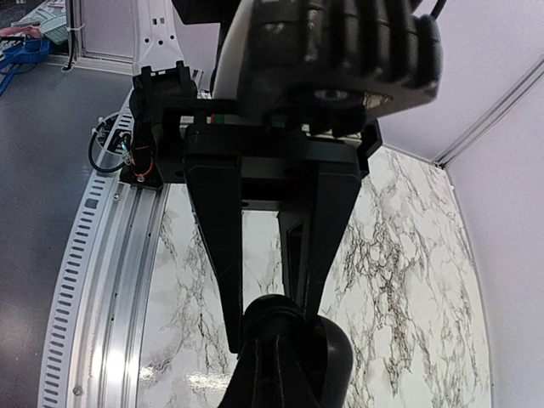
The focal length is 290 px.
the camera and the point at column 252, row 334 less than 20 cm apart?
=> yep
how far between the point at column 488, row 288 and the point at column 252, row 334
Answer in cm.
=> 73.8 cm
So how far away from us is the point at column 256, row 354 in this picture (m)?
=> 0.080 m
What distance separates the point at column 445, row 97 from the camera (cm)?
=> 59.9 cm
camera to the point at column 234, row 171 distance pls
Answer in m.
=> 0.102 m
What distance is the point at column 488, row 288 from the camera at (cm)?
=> 55.5 cm
